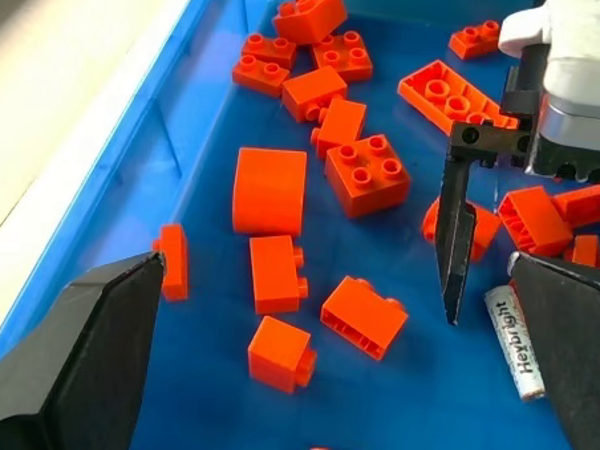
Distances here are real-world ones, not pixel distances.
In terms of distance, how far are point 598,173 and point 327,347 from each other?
0.109m

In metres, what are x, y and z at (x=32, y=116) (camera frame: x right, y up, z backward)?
(-0.136, 0.055, -0.265)

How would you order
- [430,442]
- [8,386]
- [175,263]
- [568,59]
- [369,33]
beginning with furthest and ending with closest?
[369,33]
[175,263]
[430,442]
[568,59]
[8,386]

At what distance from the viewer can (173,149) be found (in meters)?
0.221

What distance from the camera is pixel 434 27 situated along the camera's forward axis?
31.3cm

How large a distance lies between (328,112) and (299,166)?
51 millimetres

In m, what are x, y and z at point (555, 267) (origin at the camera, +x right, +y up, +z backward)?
(0.044, -0.007, -0.090)

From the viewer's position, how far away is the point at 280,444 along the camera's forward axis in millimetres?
178

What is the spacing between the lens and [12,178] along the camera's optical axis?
0.797ft

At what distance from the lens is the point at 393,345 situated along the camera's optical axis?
0.199m

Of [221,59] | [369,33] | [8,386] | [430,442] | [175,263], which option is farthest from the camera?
[369,33]

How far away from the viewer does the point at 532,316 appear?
97 mm

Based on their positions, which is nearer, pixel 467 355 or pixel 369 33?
pixel 467 355

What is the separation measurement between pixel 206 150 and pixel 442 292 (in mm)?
129

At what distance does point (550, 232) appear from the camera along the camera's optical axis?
0.215 meters

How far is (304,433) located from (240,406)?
0.025 m

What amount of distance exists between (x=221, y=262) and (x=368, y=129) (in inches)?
4.07

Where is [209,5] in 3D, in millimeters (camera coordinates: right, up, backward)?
(-41, 98, -235)

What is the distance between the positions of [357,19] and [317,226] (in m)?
0.152

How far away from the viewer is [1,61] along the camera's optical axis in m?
0.286

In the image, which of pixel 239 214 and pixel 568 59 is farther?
pixel 239 214

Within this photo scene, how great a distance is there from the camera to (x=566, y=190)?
0.792 ft

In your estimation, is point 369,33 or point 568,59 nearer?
point 568,59
